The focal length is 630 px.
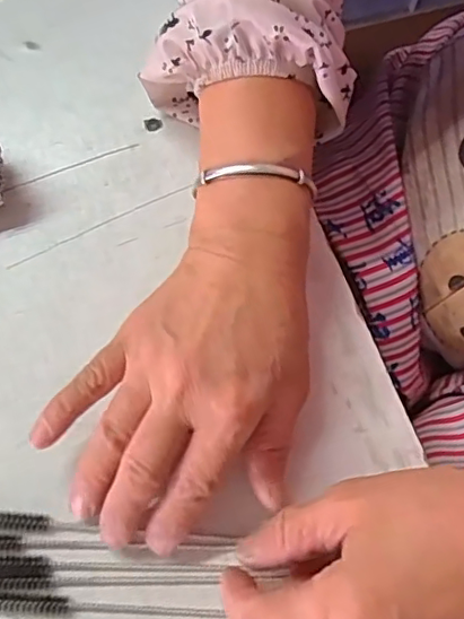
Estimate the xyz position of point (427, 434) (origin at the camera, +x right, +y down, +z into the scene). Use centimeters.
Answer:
(11.5, 7.1, 38.7)

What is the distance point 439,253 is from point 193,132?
159mm

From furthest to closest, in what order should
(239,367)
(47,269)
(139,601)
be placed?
1. (47,269)
2. (139,601)
3. (239,367)

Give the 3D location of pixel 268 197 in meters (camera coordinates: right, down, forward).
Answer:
(0.016, -0.052, 0.281)

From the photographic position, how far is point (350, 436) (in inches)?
12.45

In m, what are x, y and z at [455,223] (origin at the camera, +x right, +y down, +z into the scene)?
(0.128, -0.051, 0.359)

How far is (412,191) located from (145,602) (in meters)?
0.256

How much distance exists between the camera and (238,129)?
0.280 m

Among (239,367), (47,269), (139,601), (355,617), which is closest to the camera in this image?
(355,617)

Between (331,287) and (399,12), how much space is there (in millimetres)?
552

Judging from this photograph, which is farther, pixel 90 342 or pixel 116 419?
pixel 90 342

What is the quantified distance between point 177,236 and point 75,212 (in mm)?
60

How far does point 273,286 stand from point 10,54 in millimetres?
228

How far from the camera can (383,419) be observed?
317 mm

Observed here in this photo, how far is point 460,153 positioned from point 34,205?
24.6cm

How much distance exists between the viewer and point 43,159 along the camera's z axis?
1.157 feet

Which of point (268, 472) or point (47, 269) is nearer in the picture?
point (268, 472)

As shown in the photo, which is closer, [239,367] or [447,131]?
[239,367]

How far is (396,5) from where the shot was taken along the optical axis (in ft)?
2.363

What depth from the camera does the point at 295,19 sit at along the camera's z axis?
0.270 m

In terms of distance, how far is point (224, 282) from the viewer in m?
0.279

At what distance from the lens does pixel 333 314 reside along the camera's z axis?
33.1cm

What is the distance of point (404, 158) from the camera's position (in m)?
0.374
